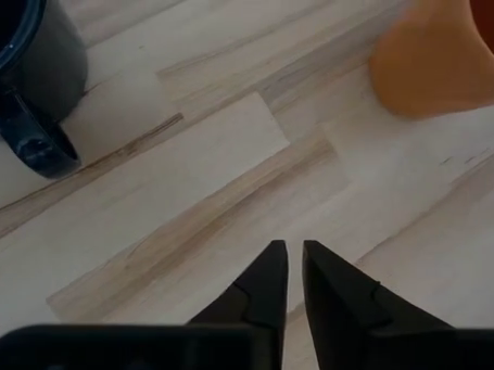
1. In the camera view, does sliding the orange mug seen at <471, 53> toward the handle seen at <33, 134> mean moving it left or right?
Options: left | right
left
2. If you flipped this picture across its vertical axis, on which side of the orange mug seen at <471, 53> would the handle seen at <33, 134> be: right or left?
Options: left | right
right
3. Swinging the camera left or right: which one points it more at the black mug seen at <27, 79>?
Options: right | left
left
